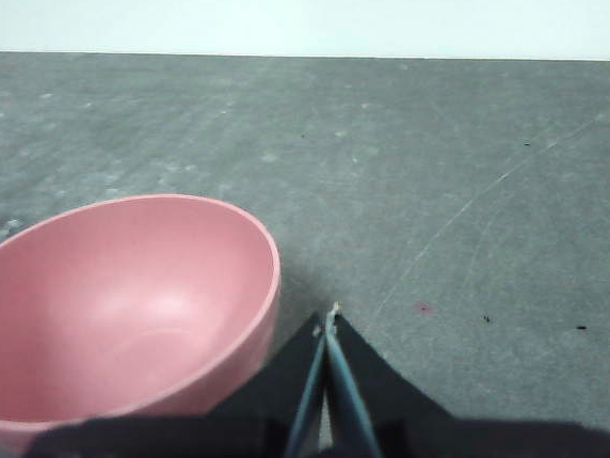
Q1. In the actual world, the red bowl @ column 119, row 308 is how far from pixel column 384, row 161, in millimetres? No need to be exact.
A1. 271

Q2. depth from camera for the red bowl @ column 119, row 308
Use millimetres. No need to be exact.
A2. 281

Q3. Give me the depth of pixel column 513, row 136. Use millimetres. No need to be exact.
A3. 481

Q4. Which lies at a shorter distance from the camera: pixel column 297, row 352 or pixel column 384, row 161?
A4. pixel column 297, row 352

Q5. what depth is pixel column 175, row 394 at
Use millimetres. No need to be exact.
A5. 159

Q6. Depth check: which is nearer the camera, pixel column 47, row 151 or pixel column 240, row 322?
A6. pixel column 240, row 322

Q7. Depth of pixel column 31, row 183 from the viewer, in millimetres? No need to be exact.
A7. 453

